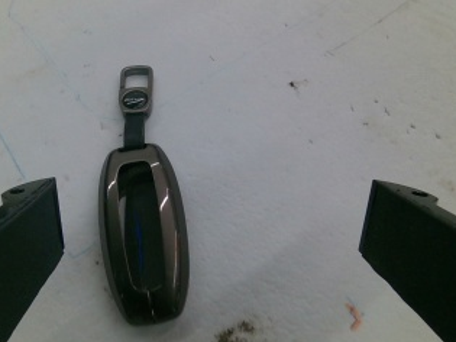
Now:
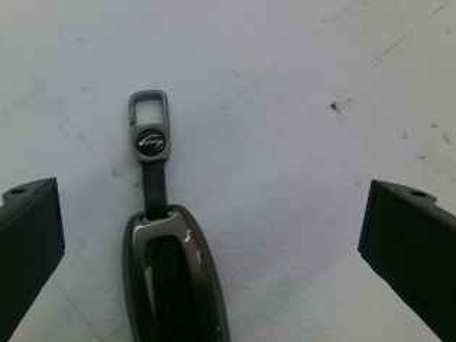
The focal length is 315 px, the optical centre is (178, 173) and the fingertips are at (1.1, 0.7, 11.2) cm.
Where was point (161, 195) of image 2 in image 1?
[138, 136]
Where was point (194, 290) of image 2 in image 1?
[159, 208]
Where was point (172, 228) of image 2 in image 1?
[145, 156]
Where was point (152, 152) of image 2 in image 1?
[135, 107]
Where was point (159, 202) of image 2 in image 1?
[137, 140]
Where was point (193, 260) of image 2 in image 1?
[160, 183]
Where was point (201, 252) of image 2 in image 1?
[169, 181]
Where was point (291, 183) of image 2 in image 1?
[253, 138]
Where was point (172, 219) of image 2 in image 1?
[146, 150]
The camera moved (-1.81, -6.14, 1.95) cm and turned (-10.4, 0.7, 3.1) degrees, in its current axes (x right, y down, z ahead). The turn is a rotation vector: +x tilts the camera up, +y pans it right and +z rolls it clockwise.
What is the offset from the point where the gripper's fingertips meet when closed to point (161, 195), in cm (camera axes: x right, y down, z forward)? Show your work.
In image 1: (138, 136)
Lens distortion: small
Without the rotation = (138, 136) rotated by (10.4, -0.7, -3.1) degrees = (129, 78)
Parallax in y = 78 − 195 = -117 px
Pixels from centre = 78 − 173 = -95 px
Depth = (focal length × move down − pixels from centre × move ahead) / parallax = (315 × (-6.14) − (-95) × 1.95) / (-117) = (-1934.1 − (-185.25)) / (-117) = -1748.85 / (-117) = 14.9 cm
Right of the camera = (x − centre x) × depth / focal length = (161 − 178) × 14.9 / 315 = -0.8 cm
Down from the camera = (y − centre y) × depth / focal length = (195 − 173) × 14.9 / 315 = 1.0 cm
Offset = (right, down, depth) − fingertips = (-0.8, 1.0, 14.9) − (1.1, 0.7, 11.2) = (-1.9, 0.3, 3.7) cm
Between the fingers? no
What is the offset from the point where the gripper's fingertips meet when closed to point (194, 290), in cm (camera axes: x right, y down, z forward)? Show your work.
In image 1: (159, 208)
Lens distortion: small
Without the rotation = (159, 208) rotated by (10.4, -0.7, -3.1) degrees = (156, 152)
Parallax in y = 152 − 290 = -138 px
Pixels from centre = 152 − 173 = -21 px
Depth = (focal length × move down − pixels from centre × move ahead) / parallax = (315 × (-6.14) − (-21) × 1.95) / (-138) = (-1934.1 − (-40.95)) / (-138) = -1893.15 / (-138) = 13.7 cm
Right of the camera = (x − centre x) × depth / focal length = (194 − 178) × 13.7 / 315 = 0.7 cm
Down from the camera = (y − centre y) × depth / focal length = (290 − 173) × 13.7 / 315 = 5.1 cm
Offset = (right, down, depth) − fingertips = (0.7, 5.1, 13.7) − (1.1, 0.7, 11.2) = (-0.4, 4.4, 2.5) cm
Between the fingers? no
